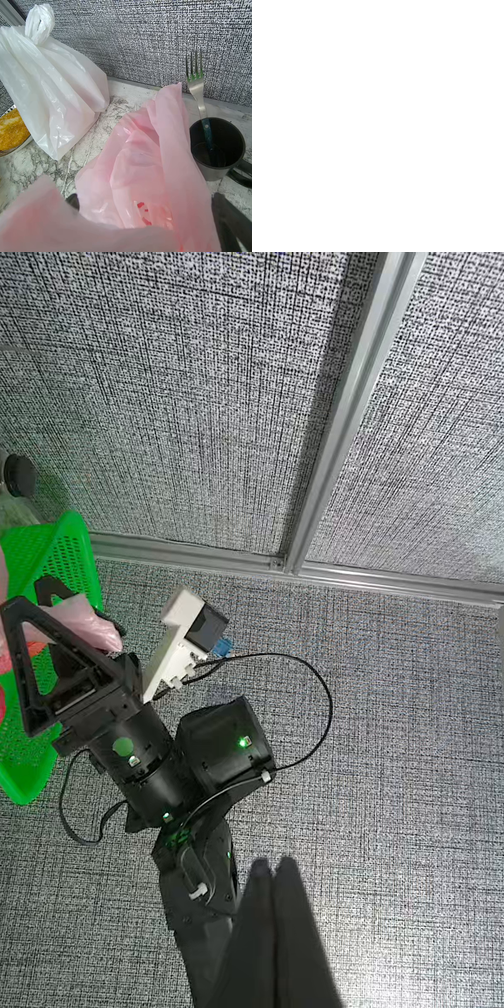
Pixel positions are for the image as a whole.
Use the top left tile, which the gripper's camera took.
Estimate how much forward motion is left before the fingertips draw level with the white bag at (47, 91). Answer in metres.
0.235
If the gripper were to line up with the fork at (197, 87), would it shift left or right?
right
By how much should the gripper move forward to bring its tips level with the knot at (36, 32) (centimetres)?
23.0
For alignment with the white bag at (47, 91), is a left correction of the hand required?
Yes.
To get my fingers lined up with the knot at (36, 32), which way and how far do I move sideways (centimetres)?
19.9 left
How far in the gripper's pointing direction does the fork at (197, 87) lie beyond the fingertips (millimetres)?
150
